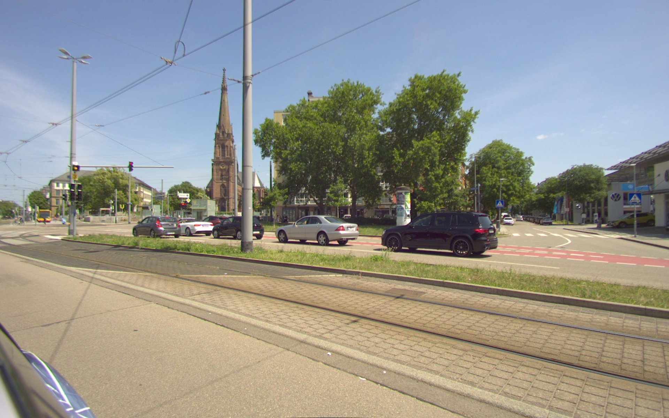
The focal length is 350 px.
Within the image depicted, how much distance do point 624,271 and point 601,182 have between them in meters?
65.6

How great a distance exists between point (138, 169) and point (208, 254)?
23.2m

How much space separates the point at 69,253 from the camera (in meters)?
14.4

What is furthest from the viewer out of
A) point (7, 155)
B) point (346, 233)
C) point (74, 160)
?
point (74, 160)

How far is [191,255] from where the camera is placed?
1257cm

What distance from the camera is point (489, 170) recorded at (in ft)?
225

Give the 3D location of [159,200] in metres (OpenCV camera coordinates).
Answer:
(-34.97, -1.37, 71.45)

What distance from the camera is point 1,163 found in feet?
88.2

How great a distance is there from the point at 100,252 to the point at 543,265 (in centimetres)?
1704

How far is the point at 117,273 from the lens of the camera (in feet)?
29.7

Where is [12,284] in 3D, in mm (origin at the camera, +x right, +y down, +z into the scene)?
(-7080, 1661, 7760)

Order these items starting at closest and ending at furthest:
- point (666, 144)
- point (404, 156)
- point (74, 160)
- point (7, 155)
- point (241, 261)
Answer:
point (241, 261) < point (7, 155) < point (74, 160) < point (666, 144) < point (404, 156)

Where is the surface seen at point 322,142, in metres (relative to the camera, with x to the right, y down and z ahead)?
(-0.92, -8.15, 44.76)

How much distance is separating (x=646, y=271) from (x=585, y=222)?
2656 inches

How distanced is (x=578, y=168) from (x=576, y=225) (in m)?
11.5

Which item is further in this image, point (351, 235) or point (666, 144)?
point (666, 144)

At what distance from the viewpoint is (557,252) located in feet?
50.2

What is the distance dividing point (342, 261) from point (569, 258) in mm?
8952

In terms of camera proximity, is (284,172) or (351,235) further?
(284,172)

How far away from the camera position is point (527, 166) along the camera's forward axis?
70533 millimetres

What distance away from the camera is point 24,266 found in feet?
33.9

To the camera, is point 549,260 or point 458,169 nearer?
point 549,260

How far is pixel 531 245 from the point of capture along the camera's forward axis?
19382 mm
